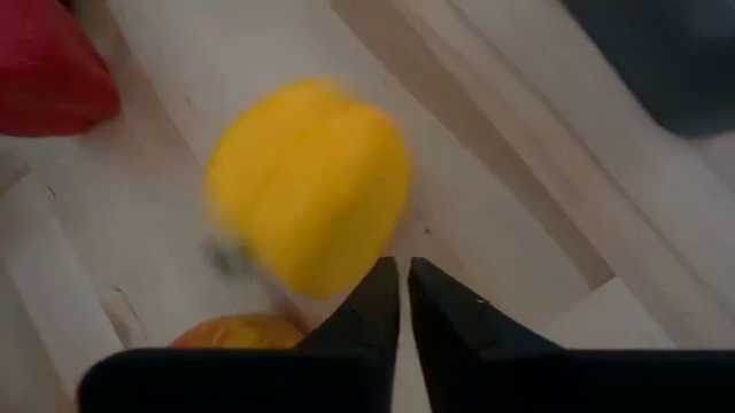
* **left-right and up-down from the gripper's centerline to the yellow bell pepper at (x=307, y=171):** 3.2 centimetres to the left / 2.4 centimetres up
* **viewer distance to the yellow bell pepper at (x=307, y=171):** 12.2 centimetres
